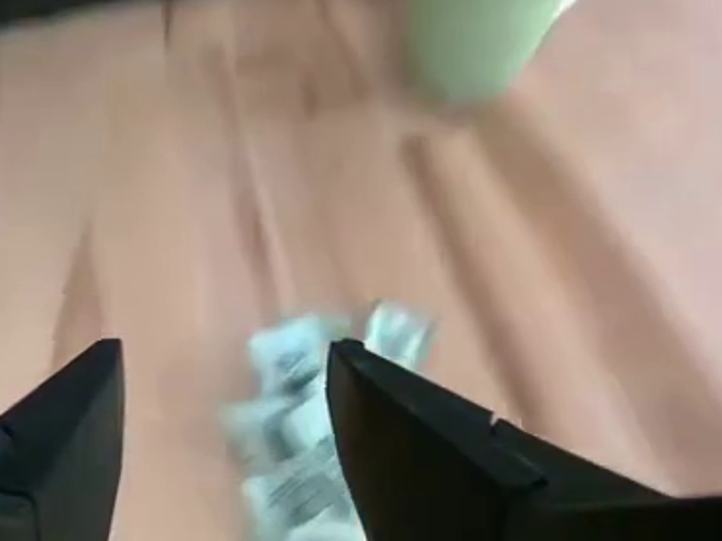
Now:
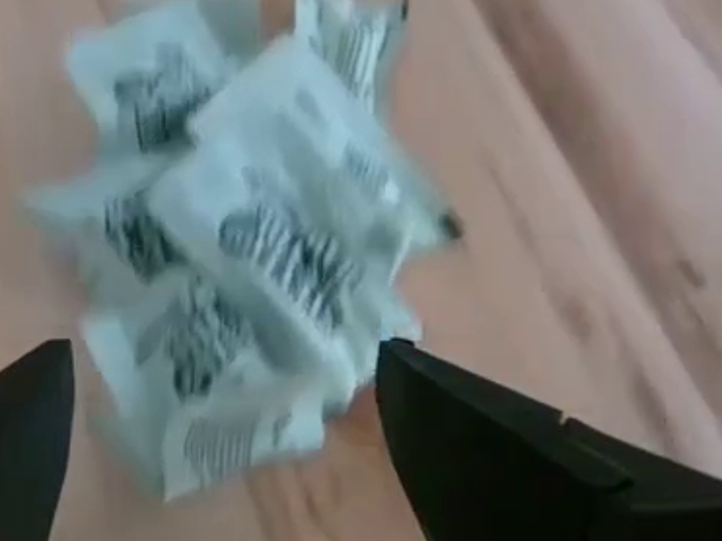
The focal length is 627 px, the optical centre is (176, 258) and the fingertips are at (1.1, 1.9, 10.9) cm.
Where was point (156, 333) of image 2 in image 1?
[281, 492]
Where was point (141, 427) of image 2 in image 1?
[268, 540]
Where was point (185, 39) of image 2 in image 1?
[311, 340]
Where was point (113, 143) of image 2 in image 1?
[274, 396]
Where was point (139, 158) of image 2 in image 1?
[282, 398]
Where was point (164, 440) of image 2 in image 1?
out of view
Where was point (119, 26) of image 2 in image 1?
[276, 329]
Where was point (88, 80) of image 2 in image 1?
[260, 357]
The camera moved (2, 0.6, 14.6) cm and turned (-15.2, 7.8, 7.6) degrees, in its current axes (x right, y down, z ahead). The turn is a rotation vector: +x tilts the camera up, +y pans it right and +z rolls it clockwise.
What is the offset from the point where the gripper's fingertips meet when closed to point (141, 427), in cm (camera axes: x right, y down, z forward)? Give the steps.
In image 1: (268, 540)
Lens distortion: too large to triangulate
Depth by eye ~ 12.9 cm
Right of the camera = (x - centre x) * depth / focal length = (141 - 176) * 12.9 / 627 = -0.7 cm
Down from the camera = (y - centre y) * depth / focal length = (427 - 258) * 12.9 / 627 = 3.5 cm
From the fingertips = (right, down, depth) - fingertips = (-0.7, 3.5, 12.9) - (1.1, 1.9, 10.9) = (-1.8, 1.6, 2.0) cm
If I closed now, would that point be between the fingertips? no
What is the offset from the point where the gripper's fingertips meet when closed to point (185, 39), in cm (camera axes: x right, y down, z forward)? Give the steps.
In image 1: (311, 340)
Lens distortion: small
Corrected for the turn = (311, 340) rotated by (15.2, -7.8, -7.6) degrees = (222, 160)
Shift in y = 160 - 39 = 121 px
Pixels from centre = 160 - 258 = -98 px
Depth = (focal length * move down - pixels from centre * move ahead) / shift = (627 * 0.6 - (-98) * 14.6) / 121 = (376.2 - (-1430.8)) / 121 = 1807 / 121 = 14.9 cm
Right of the camera = (x - centre x) * depth / focal length = (185 - 176) * 14.9 / 627 = 0.2 cm
Down from the camera = (y - centre y) * depth / focal length = (39 - 258) * 14.9 / 627 = -5.2 cm
From the fingertips = (right, down, depth) - fingertips = (0.2, -5.2, 14.9) - (1.1, 1.9, 10.9) = (-0.9, -7.1, 4.0) cm
If I closed now, would that point be between the fingertips? no
